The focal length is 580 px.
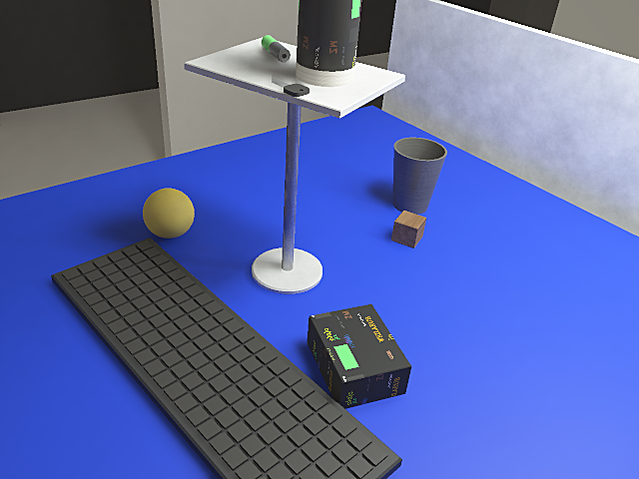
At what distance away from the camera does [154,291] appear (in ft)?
2.193

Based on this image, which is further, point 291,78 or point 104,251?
point 104,251

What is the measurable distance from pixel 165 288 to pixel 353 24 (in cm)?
35.8

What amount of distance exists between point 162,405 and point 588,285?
0.552 metres

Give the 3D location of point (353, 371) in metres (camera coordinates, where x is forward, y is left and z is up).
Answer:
(0.556, -0.033, -0.126)

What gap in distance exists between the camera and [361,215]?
2.849 ft

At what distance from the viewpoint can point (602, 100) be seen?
893 mm

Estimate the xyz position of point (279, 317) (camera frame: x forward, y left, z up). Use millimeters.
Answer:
(671, 47, -90)

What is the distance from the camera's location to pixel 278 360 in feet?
1.947

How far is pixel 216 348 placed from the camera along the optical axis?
601 mm

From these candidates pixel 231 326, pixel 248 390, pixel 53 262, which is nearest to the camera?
pixel 248 390

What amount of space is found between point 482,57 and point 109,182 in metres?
0.672

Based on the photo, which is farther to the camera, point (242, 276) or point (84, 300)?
point (242, 276)

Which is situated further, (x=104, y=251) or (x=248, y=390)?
(x=104, y=251)

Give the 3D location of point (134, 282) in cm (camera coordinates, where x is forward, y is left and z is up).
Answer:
(68.1, 21.6, -5.1)

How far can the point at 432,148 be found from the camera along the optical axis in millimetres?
874

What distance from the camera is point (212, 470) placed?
501 millimetres

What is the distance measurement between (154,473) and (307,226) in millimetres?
419

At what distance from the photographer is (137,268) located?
0.701 m

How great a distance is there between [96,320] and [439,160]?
19.55 inches

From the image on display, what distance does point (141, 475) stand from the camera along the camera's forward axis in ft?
1.632

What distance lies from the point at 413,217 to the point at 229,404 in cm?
38.6

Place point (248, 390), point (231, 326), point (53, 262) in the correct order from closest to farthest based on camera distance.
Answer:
point (248, 390)
point (231, 326)
point (53, 262)
